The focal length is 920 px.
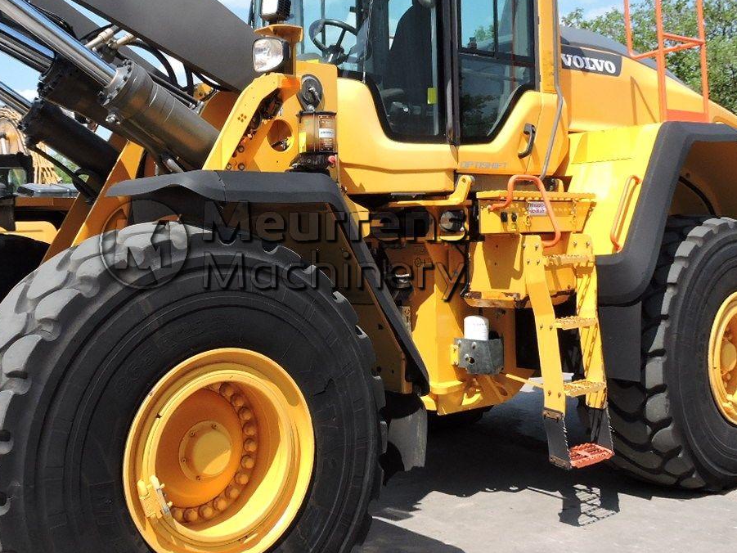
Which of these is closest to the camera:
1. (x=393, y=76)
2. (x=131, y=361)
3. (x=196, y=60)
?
(x=131, y=361)

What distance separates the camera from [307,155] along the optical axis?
11.5 feet

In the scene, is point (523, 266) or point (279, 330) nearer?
point (279, 330)

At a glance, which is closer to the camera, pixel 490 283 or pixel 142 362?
pixel 142 362

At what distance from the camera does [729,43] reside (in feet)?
103

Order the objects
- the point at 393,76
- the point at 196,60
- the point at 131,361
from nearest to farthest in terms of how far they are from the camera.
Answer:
1. the point at 131,361
2. the point at 196,60
3. the point at 393,76

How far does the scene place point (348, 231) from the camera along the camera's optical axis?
3315mm

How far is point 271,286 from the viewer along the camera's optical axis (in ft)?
9.57

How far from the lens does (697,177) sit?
569 centimetres

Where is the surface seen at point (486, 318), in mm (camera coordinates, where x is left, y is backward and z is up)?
(-553, -4425, -197)

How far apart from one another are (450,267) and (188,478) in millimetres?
1867

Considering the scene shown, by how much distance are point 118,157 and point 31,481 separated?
2131 mm

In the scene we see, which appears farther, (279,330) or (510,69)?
(510,69)

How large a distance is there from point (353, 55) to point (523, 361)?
5.57ft

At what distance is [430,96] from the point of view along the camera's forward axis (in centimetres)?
417

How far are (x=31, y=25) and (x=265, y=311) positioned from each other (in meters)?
1.30

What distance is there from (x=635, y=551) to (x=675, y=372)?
0.95 m

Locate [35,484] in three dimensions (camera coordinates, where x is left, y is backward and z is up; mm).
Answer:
(891, -2411, -558)

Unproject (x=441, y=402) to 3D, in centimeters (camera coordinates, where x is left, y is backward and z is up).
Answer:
(-32, -417, -56)

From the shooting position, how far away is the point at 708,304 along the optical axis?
469cm

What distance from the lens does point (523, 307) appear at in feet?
14.1

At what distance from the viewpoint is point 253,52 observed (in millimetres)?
3514

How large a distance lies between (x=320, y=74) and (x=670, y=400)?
226cm
